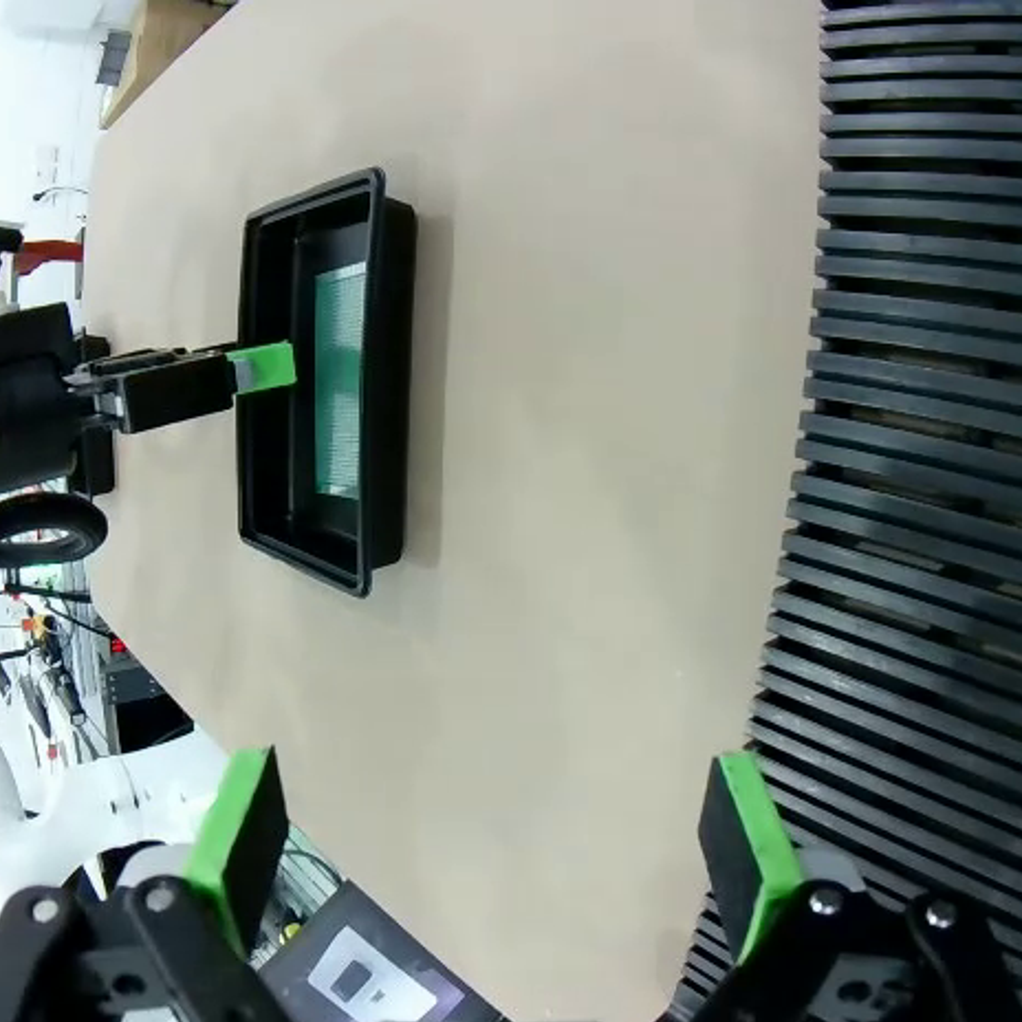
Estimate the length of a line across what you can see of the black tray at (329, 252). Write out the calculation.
True size ≈ 18.9 cm
Edges: (316, 576), (331, 184)
Size in the image = √((331 - 316)² + (576 - 184)²) = 392 px
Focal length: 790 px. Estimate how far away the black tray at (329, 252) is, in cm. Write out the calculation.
Distance from the camera = focal length × true size / size in the image = 790 × 18.9 / 392 = 38.1 cm
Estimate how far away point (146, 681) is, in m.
1.948
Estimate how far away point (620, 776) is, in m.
0.287
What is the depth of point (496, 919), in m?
0.358
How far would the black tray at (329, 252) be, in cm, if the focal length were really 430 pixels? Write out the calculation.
Distance from the camera = focal length × true size / size in the image = 430 × 18.9 / 392 = 20.7 cm
